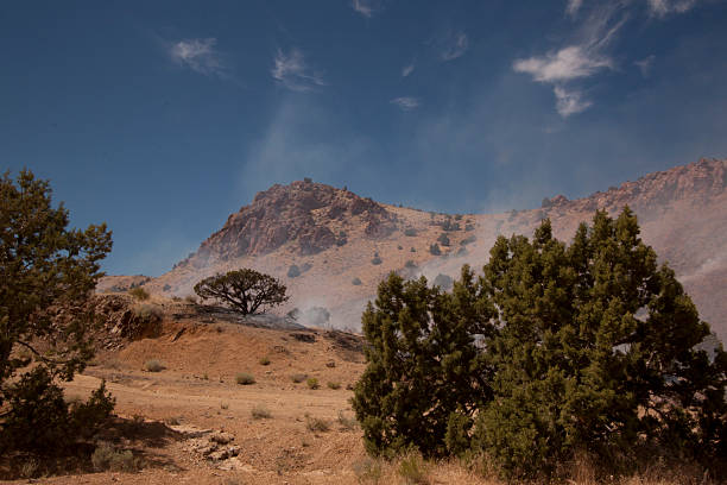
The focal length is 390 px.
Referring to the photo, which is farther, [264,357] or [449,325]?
[264,357]

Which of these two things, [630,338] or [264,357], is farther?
[264,357]

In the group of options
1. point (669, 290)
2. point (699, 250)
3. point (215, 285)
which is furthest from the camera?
point (699, 250)

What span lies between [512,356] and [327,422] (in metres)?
7.25

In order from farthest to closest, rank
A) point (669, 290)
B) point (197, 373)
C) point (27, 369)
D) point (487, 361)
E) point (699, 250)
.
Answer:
point (699, 250)
point (197, 373)
point (27, 369)
point (487, 361)
point (669, 290)

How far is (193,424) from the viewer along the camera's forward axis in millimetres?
12258

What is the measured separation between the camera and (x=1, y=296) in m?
8.32

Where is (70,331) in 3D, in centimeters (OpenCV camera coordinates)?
(-686, 207, 915)

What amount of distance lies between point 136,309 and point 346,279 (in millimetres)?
49880

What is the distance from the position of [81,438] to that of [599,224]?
42.1 feet

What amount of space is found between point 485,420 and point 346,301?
61.2 meters

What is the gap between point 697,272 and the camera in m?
51.8

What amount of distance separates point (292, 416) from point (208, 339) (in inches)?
630

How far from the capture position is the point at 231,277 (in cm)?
3838

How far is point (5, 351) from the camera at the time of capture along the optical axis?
852 centimetres

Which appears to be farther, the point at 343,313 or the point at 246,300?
the point at 343,313

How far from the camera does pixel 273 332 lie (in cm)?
3056

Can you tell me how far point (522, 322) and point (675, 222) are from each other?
254 feet

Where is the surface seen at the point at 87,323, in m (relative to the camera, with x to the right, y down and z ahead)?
(-6.76, 1.99, 9.56)

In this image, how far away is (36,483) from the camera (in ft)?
21.8

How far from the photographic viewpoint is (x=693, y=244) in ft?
190

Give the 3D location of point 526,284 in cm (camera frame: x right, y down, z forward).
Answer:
(337, 87, 806)

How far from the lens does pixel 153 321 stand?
28266mm
